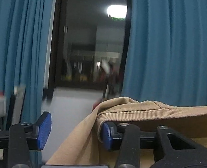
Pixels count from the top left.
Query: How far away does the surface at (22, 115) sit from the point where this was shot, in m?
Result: 1.69
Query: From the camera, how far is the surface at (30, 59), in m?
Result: 1.70
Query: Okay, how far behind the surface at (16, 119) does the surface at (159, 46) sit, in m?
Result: 0.22
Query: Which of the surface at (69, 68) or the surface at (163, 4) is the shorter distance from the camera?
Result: surface at (163, 4)
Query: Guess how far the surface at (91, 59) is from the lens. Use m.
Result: 1.90
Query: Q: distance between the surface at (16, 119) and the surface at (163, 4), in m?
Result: 1.71
